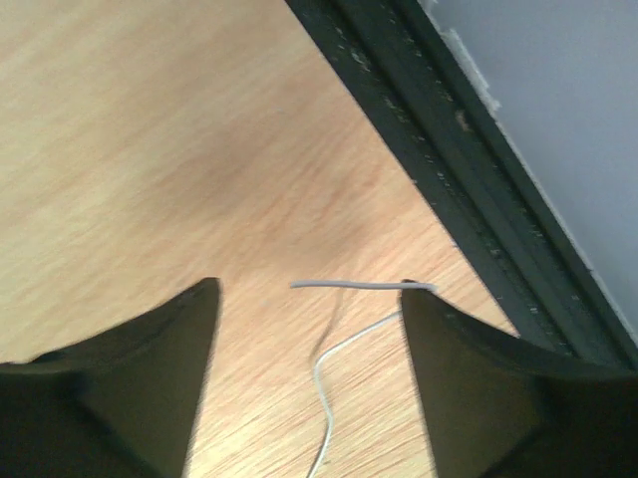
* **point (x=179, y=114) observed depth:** 0.175m.
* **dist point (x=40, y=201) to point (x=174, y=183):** 0.059m.
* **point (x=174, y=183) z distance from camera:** 0.179m.
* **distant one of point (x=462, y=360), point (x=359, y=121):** Point (x=359, y=121).
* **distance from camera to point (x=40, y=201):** 0.175m.
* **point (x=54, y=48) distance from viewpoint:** 0.166m.
